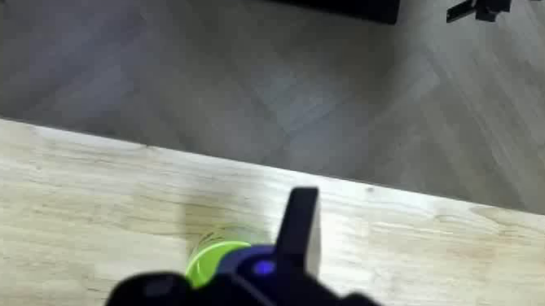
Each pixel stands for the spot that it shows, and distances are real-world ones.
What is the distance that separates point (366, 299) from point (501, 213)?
0.599 m

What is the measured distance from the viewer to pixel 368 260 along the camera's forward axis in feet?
2.104

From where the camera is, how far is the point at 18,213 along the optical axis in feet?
2.036

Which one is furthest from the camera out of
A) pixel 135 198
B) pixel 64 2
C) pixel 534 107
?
pixel 534 107

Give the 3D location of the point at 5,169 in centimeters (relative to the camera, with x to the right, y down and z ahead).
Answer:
(-24.9, 1.5, 61.7)

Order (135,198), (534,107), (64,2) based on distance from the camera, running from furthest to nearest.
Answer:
1. (534,107)
2. (64,2)
3. (135,198)

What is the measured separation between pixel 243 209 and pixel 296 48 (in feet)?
2.465

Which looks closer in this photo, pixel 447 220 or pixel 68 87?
pixel 447 220

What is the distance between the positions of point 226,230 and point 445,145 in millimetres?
859

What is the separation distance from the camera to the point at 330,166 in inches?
52.98

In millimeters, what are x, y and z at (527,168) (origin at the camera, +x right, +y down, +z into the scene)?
(617, 40, 1376)

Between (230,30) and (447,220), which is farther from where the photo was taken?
(230,30)

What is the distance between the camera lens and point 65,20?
1284mm

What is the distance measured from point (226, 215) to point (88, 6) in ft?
2.672

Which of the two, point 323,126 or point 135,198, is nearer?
point 135,198

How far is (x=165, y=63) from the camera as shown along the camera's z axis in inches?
51.35

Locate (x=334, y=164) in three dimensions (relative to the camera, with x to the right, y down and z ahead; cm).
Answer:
(14.1, 2.7, 134.6)

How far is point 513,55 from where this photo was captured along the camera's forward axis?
1.352 m

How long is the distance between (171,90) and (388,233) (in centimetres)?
78.0

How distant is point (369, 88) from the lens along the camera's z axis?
1.336 meters

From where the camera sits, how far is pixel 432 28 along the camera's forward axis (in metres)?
1.333

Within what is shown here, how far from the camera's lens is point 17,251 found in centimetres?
62.4

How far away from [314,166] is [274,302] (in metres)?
1.240
